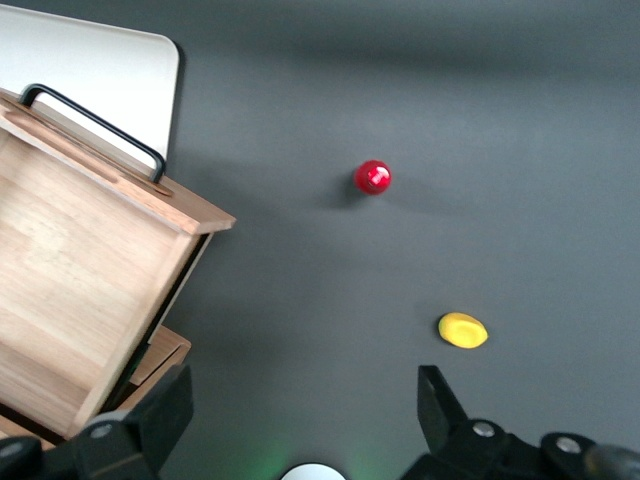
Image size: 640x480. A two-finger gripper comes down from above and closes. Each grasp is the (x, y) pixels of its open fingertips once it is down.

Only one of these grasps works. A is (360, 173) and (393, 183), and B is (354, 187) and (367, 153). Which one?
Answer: A

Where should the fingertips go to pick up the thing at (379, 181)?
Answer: [[358, 171], [395, 185]]

